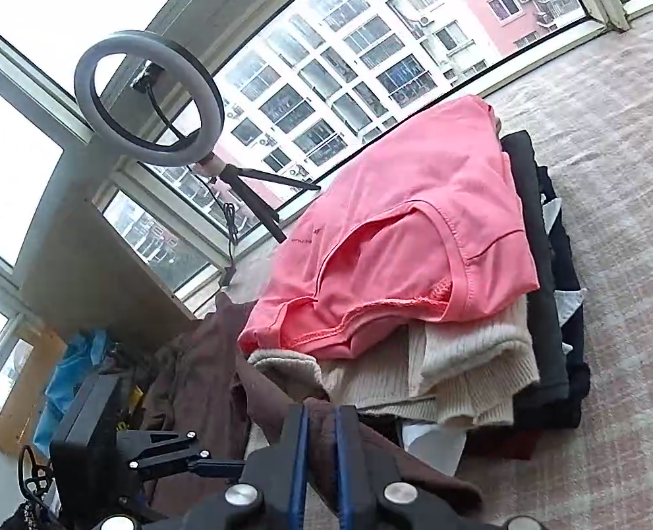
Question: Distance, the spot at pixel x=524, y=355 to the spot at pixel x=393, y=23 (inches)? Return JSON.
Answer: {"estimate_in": 23.0}

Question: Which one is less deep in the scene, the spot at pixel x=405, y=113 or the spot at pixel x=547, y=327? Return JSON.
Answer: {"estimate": "spot at pixel x=547, y=327"}

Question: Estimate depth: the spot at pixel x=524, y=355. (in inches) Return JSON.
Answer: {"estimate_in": 7.2}

